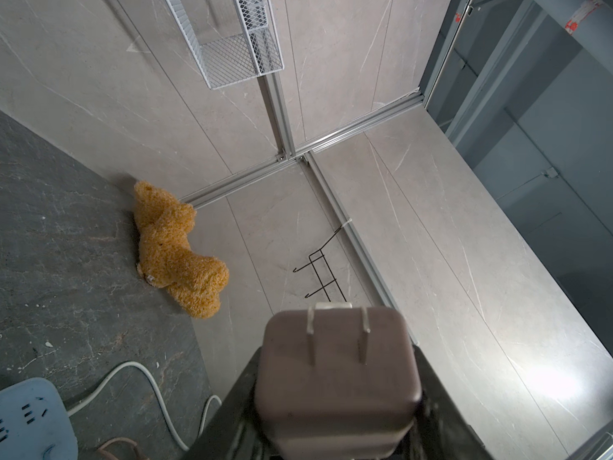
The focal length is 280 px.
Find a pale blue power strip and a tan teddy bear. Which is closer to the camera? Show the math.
Pale blue power strip: pixel (12, 431), depth ≈ 23.4 cm
Tan teddy bear: pixel (194, 276), depth ≈ 53.0 cm
Depths: 23.4 < 53.0
Closer to the camera: pale blue power strip
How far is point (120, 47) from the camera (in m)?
0.450
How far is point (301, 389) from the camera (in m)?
0.064
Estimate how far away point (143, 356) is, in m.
0.475
